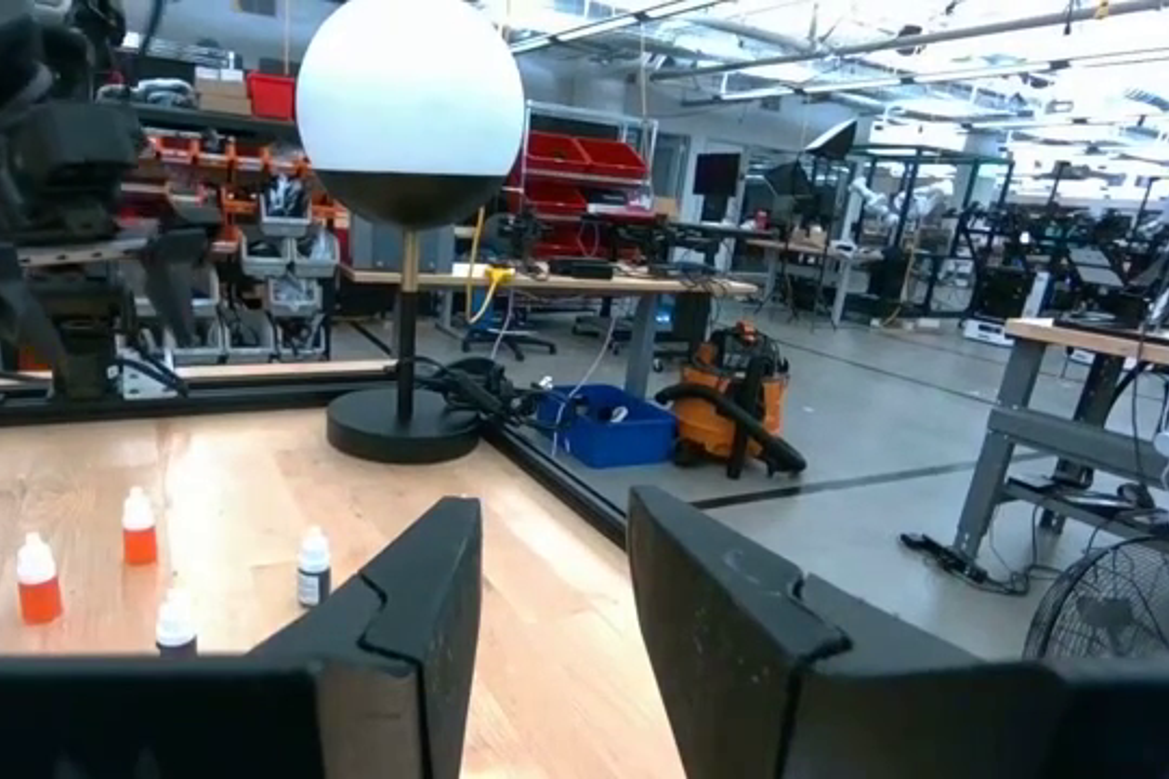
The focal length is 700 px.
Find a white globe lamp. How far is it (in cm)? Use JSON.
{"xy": [410, 85], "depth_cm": 55.4}
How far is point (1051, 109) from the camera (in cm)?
514.4
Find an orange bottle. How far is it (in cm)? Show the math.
Position in the image: (40, 587)
Edge pixels: (33, 532), (42, 621)
Apparent span = sqrt((42 - 33)^2 + (621 - 532)^2) = 89 px
Real span ≈ 5.0 cm
Depth = focal length * real span / apparent span = 700 * 5.0 / 89 = 39.3 cm
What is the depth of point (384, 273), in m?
2.35
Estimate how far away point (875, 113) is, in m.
5.42
